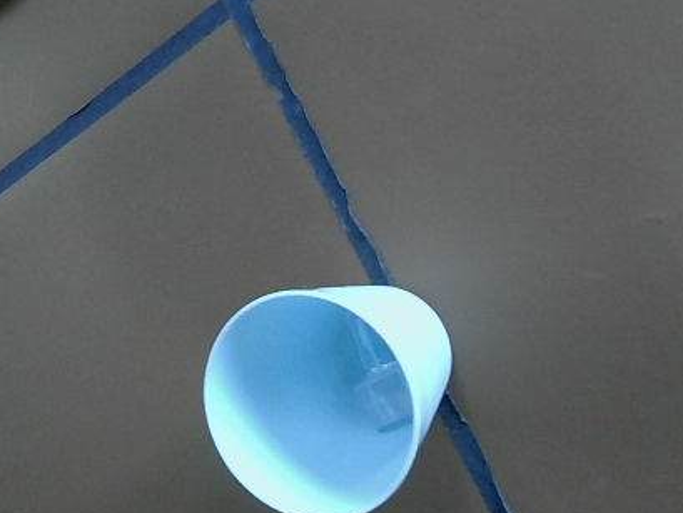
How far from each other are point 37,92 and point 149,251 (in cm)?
9.7

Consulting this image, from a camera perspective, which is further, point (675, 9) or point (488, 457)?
point (488, 457)

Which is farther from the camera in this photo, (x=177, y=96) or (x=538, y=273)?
(x=177, y=96)

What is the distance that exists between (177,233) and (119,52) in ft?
0.286

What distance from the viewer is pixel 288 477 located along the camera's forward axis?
27.2cm

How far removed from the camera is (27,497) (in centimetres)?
40.8

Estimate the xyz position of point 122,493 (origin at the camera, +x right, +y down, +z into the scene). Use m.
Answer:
(-0.109, 0.119, 0.385)

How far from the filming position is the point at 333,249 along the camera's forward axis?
12.98 inches

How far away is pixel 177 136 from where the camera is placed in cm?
35.3

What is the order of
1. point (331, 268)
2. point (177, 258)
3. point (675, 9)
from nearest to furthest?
point (675, 9)
point (331, 268)
point (177, 258)

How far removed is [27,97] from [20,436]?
0.574 ft

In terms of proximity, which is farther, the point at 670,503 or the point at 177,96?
the point at 177,96

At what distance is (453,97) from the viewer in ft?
0.999

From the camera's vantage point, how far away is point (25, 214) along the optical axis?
0.390 metres

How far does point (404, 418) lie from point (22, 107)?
0.240 m

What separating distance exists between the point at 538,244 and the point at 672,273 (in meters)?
0.049

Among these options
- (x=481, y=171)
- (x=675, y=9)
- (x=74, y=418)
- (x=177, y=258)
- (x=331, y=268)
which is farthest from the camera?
(x=74, y=418)

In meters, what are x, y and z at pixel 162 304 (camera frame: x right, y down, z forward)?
(-0.084, 0.023, 0.365)

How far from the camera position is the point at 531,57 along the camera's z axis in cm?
29.2

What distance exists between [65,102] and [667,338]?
0.287 m

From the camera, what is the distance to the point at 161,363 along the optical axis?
14.51 inches

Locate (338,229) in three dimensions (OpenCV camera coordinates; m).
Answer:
(-0.001, -0.011, 0.328)

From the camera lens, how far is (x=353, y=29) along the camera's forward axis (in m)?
0.317
